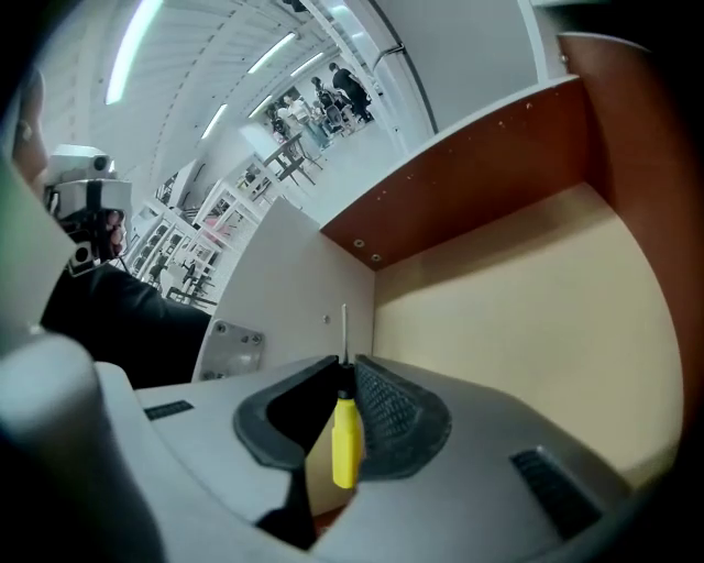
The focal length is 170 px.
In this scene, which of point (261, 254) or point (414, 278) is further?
point (414, 278)

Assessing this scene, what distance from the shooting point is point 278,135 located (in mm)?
2653

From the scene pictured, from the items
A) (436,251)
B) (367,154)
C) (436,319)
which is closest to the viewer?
(436,319)

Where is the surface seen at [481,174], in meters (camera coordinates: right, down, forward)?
(0.106, -0.082, 0.099)

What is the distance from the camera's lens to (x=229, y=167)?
134.94 inches

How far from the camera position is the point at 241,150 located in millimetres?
3145

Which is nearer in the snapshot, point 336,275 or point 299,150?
point 336,275

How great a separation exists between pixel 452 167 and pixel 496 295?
0.357ft

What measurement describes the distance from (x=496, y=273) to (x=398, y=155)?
1732 mm

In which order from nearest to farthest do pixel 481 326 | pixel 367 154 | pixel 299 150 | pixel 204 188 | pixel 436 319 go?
pixel 481 326
pixel 436 319
pixel 367 154
pixel 299 150
pixel 204 188

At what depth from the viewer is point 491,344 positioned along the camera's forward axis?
100mm

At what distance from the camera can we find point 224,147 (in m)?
2.944

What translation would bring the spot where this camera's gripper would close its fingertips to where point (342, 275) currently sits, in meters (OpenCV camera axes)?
(0.000, -0.054, 0.077)

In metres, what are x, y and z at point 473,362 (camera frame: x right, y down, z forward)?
(0.099, 0.069, 0.105)

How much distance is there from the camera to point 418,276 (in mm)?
177

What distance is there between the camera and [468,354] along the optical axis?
0.363 ft

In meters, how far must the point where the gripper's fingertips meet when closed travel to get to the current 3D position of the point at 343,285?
0.085

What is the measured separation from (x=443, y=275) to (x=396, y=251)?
0.200 ft

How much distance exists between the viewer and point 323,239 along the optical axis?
0.179 metres

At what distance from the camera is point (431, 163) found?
0.340ft

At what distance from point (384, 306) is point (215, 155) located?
5.486m

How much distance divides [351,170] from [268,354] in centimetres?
207.0

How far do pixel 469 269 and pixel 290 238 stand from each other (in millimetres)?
171

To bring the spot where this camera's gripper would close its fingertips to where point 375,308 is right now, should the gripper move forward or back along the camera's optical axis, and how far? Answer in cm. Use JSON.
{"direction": "forward", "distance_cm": 9.6}

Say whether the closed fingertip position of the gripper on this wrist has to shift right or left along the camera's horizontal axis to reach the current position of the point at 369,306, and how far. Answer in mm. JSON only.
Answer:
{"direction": "right", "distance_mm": 31}

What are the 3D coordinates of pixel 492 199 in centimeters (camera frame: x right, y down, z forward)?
(12.8, -6.9, 11.4)
